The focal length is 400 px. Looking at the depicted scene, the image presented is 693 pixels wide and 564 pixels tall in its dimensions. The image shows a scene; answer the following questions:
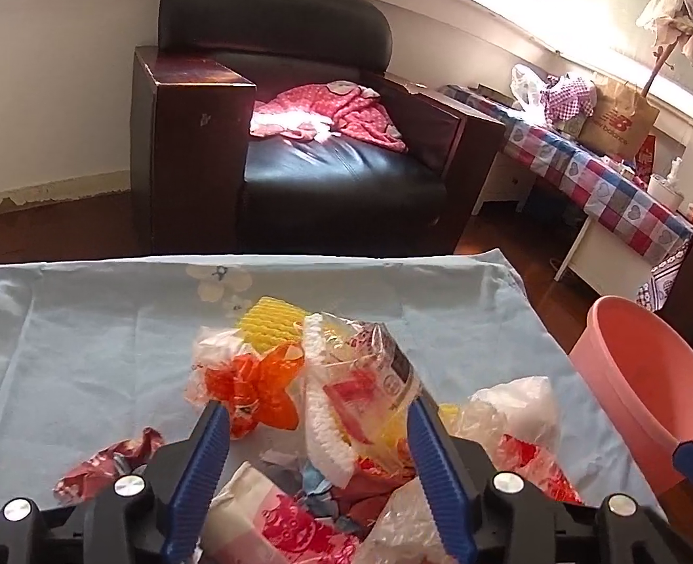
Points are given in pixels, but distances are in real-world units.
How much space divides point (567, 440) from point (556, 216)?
2.027 meters

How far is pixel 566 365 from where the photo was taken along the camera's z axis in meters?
0.312

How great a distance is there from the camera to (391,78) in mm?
1205

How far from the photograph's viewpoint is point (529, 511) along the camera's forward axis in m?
0.064

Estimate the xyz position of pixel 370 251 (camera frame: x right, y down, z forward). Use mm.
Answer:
(62, -79, 1038)

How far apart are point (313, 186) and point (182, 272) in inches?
23.00

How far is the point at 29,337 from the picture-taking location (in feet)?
0.692

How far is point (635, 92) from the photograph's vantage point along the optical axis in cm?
130.2

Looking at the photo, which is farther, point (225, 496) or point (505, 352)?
point (505, 352)

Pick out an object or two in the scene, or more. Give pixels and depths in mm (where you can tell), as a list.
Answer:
- red crumpled wrapper (109,468): 153 mm
- pink packet (293,550)

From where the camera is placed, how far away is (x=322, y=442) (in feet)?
0.538

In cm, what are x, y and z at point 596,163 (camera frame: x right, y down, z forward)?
(93.8, -45.4, 126.0)

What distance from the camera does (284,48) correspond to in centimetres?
109.7

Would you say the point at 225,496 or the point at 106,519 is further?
the point at 225,496

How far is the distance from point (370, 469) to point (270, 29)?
1.248 meters

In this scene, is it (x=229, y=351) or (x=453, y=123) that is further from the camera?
(x=453, y=123)

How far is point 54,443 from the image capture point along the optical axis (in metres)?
0.168

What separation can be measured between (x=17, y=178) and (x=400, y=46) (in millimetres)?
1562
